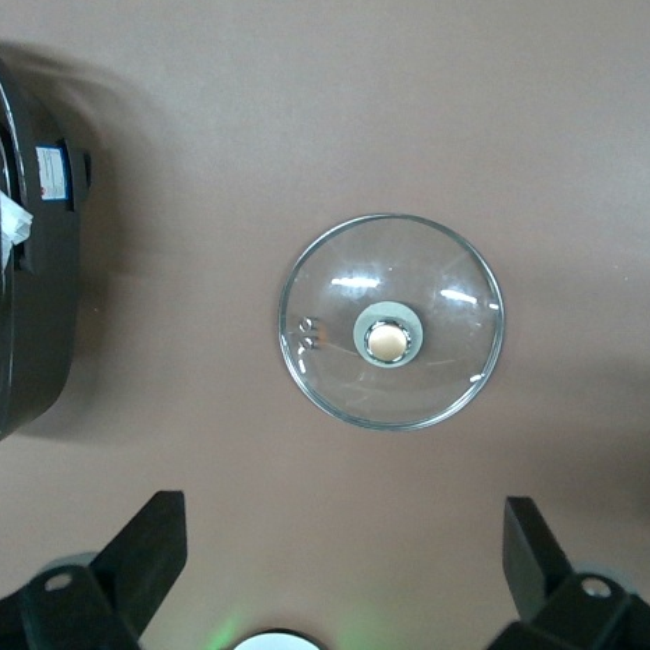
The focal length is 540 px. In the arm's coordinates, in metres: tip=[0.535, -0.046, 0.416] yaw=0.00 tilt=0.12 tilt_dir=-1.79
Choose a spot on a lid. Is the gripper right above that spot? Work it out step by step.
Lid: pixel (389, 274)
Where the gripper would land: (379, 302)
Offset right in the image ≈ 0.010 m
Offset up in the image ≈ 0.025 m
Image right, in the arm's axes = (cos(yaw), sin(yaw)) = (cos(0.00), sin(0.00)) = (1.000, 0.000)
Image up, in the arm's axes = (-sin(yaw), cos(yaw)) = (0.000, 1.000)
Move = offset right × image right + offset up × image up = 0.010 × (1.000, 0.000) + 0.025 × (0.000, 1.000) = (0.010, 0.025) m
New position = tip + move = (0.535, -0.046) + (0.010, 0.025) = (0.545, -0.021) m
Length of the move = √(0.010² + 0.025²) = 0.027 m
Lined up (within 0.02 m)? 0.027 ≥ 0.02, so no
